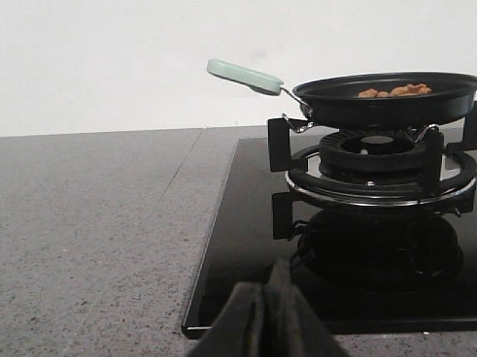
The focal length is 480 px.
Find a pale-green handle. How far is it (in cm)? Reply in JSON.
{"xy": [263, 82], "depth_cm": 38.8}
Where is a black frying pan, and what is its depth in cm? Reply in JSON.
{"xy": [334, 109], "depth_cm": 37.4}
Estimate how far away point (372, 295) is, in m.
0.272
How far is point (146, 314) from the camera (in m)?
0.272
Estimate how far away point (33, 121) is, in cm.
71.8
